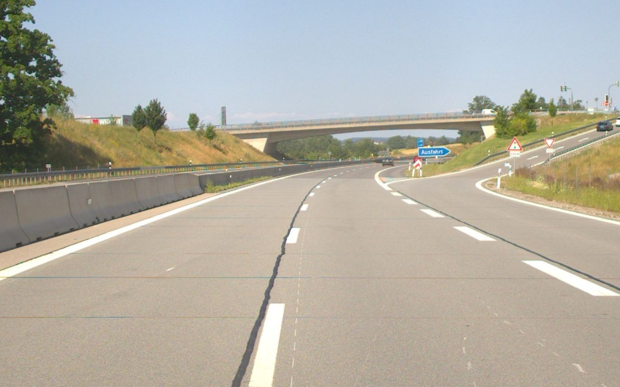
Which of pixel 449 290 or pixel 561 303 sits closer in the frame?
pixel 561 303

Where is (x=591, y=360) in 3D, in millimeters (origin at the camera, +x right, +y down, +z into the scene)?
(2145, 1264, 11859)

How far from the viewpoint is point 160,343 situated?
1272 cm

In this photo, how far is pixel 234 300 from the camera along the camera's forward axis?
16.5 meters

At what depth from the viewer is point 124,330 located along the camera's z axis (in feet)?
44.7

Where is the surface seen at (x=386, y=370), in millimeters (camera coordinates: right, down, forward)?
(553, 1267, 11233)

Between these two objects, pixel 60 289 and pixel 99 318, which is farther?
pixel 60 289

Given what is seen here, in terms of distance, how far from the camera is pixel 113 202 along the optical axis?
39.3 metres

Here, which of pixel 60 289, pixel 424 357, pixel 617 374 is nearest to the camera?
pixel 617 374

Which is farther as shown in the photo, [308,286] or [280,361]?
[308,286]

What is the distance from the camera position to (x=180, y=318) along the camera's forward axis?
14.8 meters

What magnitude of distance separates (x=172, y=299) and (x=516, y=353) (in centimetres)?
541

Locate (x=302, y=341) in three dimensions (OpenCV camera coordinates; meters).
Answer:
(-0.06, 1.21, 12.86)

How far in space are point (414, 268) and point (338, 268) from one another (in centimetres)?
104

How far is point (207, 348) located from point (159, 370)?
1.34 meters

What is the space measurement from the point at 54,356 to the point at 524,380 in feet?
12.1

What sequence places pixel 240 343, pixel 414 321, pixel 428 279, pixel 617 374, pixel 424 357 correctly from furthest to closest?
pixel 428 279, pixel 414 321, pixel 240 343, pixel 424 357, pixel 617 374

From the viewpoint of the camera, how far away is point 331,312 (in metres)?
15.4

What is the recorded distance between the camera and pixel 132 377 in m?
10.8

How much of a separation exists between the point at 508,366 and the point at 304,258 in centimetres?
1203

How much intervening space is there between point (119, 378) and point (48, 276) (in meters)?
8.95

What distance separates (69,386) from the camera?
33.9ft

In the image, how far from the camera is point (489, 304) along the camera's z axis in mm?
16376
